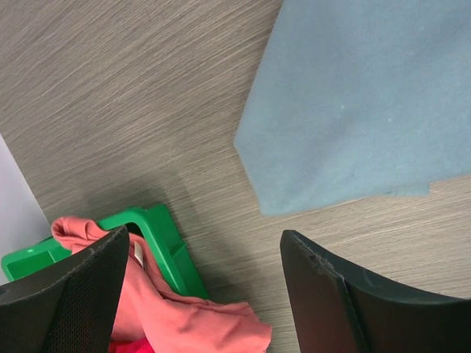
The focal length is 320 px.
[INFO] jaw tip to the cloth seen at (210, 343) distance: 0.18m
